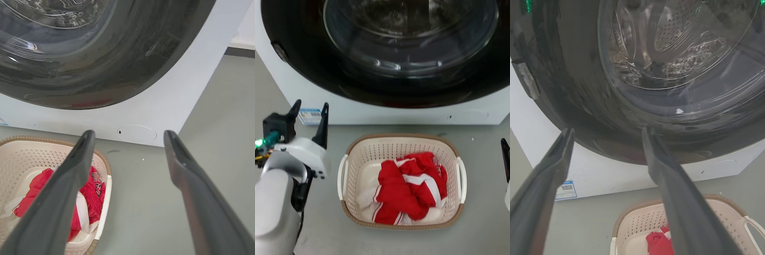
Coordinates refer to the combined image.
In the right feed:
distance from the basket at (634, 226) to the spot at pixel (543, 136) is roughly 330mm
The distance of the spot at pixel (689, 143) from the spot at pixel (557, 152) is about 316mm.
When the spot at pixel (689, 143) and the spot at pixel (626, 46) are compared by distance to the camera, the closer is the spot at pixel (626, 46).
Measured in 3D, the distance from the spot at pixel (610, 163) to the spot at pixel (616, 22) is 300mm.
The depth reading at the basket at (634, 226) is 456mm.
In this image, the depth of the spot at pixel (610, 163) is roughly 417mm.
